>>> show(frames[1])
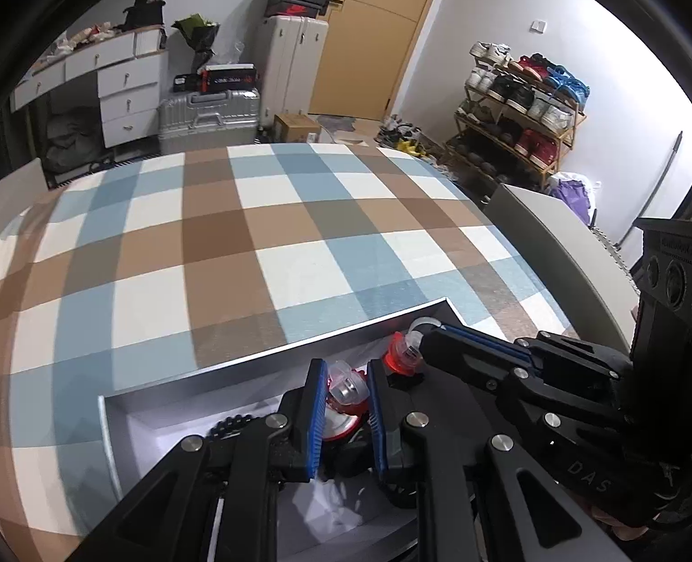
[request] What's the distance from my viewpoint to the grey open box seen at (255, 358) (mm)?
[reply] Approximately 104 mm.
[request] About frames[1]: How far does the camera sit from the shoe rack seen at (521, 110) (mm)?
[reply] Approximately 958 mm.
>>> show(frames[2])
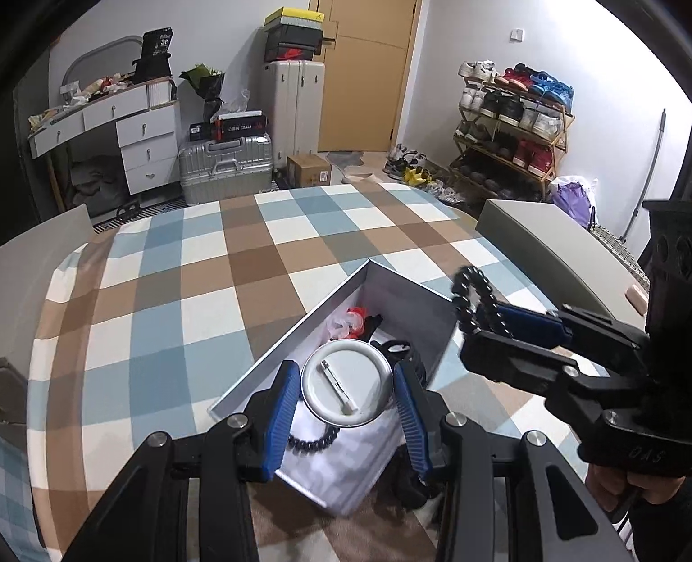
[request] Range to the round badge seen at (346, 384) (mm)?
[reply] Approximately 120 mm.
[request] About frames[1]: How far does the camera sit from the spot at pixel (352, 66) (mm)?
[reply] Approximately 1643 mm.
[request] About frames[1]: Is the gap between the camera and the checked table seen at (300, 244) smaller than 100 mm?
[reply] Nope.
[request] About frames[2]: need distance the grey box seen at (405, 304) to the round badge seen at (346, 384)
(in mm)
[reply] Approximately 141 mm.
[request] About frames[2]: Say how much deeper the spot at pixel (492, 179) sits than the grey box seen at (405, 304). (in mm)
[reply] Approximately 1128 mm.
